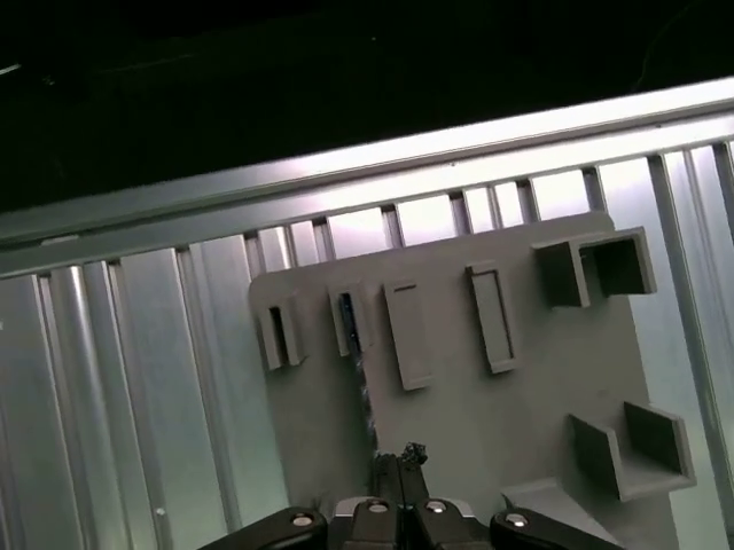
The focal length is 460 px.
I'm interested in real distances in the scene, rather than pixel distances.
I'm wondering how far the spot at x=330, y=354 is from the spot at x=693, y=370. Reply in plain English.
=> Roughly 8.2 inches in a straight line.
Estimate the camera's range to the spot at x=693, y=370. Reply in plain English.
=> The spot at x=693, y=370 sits about 10.2 inches away.
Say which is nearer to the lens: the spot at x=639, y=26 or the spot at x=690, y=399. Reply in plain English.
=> The spot at x=690, y=399 is the nearer one.
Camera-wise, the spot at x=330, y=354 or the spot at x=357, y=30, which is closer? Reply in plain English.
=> The spot at x=330, y=354 is in front.
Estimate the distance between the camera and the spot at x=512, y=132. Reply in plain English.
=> I'd estimate 10.2 inches.
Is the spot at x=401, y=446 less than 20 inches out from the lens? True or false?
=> True
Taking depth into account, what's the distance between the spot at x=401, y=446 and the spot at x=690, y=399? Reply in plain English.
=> 6.7 inches
